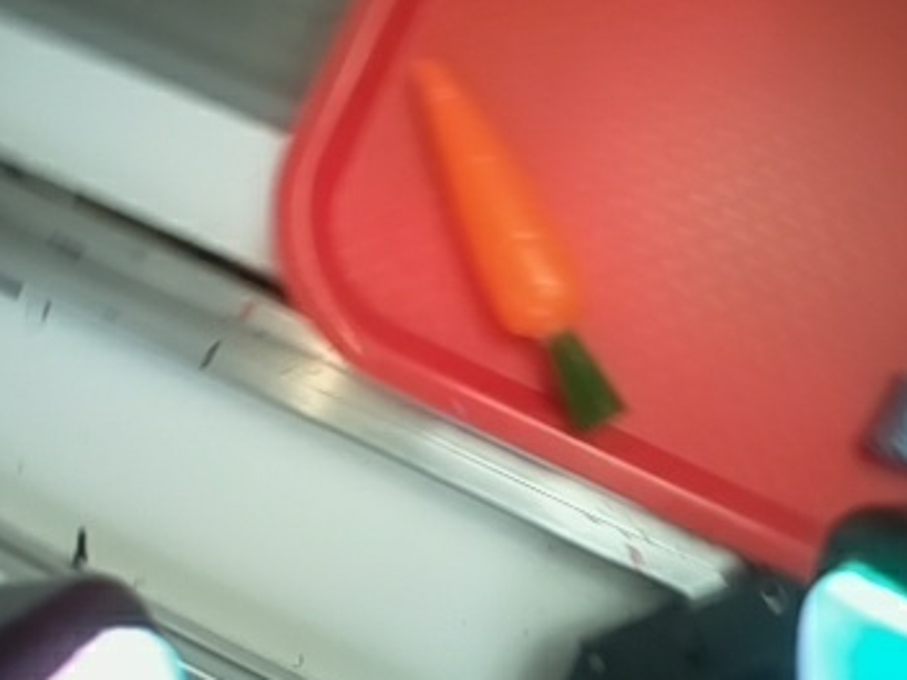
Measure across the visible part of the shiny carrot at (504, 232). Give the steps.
True size ≈ 12.7 cm
Opposite edges: (419, 62), (600, 424)
Size in pixels = √((600 − 419)² + (424 − 62)²) = 405 px
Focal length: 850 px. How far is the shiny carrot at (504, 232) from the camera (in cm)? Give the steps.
Depth = focal length × true size ÷ size in pixels = 850 × 12.7 ÷ 405 = 26.7 cm
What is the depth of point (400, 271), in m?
0.279
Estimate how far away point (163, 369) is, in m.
0.283
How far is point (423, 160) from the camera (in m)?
0.281
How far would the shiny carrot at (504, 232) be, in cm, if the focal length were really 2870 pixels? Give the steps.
Depth = focal length × true size ÷ size in pixels = 2870 × 12.7 ÷ 405 = 90.0 cm
